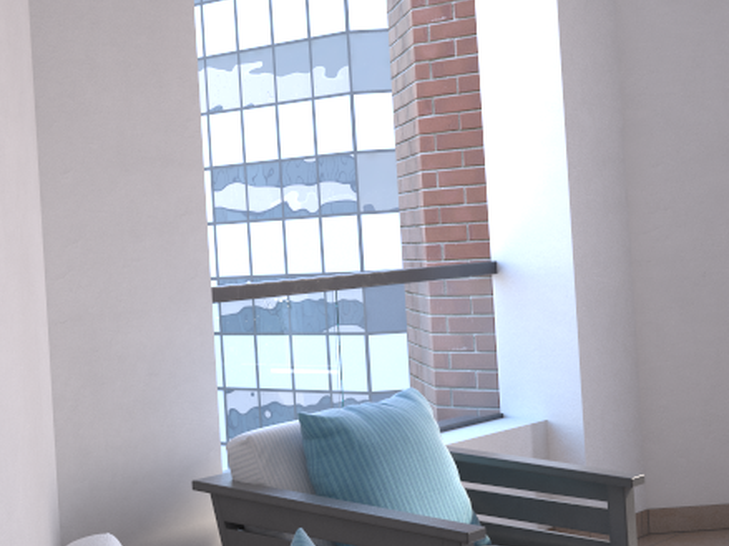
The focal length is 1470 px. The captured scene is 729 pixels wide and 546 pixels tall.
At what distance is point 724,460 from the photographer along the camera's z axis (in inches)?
235

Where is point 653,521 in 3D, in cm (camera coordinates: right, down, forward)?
(111, 97, 593)

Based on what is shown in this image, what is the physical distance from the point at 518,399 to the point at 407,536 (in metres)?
2.49

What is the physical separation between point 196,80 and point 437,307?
1.77m

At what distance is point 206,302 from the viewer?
397cm

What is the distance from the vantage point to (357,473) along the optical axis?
11.9ft

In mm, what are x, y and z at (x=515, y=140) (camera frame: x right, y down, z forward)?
(566, -504, 5656)

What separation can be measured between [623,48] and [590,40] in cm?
23

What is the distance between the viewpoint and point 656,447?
5.93 metres

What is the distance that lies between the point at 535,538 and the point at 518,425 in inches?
61.2

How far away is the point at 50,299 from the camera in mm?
3531

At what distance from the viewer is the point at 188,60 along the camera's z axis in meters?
3.94

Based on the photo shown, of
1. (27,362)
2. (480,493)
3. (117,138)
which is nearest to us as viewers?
(27,362)

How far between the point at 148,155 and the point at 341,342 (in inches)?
54.6

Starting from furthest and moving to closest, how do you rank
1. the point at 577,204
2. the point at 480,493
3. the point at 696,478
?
1. the point at 696,478
2. the point at 577,204
3. the point at 480,493

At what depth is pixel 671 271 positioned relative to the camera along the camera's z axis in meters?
5.92

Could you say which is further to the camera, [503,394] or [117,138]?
[503,394]

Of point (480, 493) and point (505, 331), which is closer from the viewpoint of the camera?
point (480, 493)

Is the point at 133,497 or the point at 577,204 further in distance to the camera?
the point at 577,204

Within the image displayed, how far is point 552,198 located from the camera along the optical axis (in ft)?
18.3

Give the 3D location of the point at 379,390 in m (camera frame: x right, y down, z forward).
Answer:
(0.05, 0.41, 5.16)

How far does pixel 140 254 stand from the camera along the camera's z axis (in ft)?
12.4

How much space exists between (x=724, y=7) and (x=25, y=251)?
3.70 metres
